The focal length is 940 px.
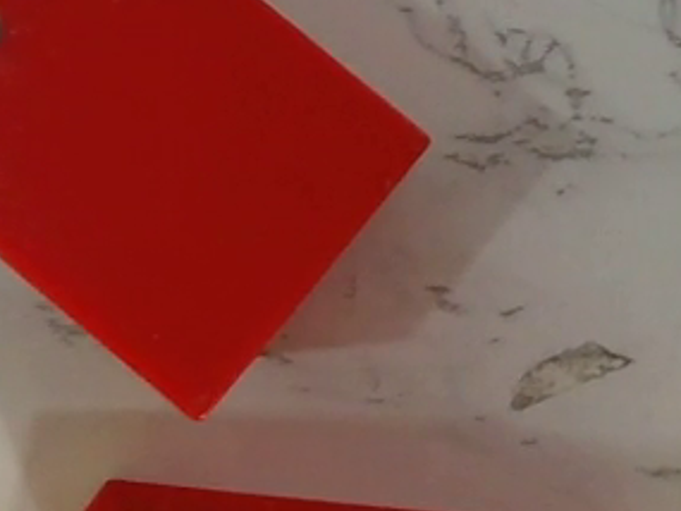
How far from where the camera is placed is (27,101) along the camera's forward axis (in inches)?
3.12

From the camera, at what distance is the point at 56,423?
0.372 feet

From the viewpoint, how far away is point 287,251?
0.080 meters

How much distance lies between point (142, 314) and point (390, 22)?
0.049m

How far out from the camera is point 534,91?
110 mm

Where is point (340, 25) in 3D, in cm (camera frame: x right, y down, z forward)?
(0.0, -2.7, 11.0)

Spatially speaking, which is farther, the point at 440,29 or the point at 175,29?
the point at 440,29

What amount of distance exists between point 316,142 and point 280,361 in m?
0.040

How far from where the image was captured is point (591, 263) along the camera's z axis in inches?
4.39

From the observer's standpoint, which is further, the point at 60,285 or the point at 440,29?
the point at 440,29

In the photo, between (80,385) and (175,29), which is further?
(80,385)

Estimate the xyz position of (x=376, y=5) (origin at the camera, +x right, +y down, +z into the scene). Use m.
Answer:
(0.004, -0.030, 0.109)

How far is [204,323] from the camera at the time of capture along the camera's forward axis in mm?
80

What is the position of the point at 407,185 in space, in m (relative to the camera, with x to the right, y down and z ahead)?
(0.008, -0.008, 0.111)

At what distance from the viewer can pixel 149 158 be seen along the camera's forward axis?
0.079 meters

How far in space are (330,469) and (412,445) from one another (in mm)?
10

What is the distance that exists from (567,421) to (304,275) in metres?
0.048

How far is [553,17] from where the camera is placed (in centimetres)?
10.9

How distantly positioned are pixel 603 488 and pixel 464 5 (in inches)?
2.34

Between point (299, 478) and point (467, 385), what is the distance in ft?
0.074

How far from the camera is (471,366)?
113 millimetres
